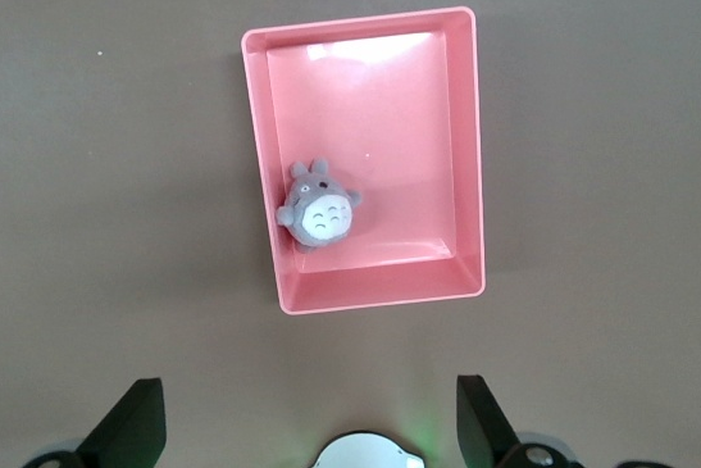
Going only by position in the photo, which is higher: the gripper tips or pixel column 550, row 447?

In the photo, the gripper tips appear higher than pixel column 550, row 447.

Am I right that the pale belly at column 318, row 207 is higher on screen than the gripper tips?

Yes.

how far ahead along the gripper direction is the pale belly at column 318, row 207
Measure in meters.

0.420 meters along the approach axis.

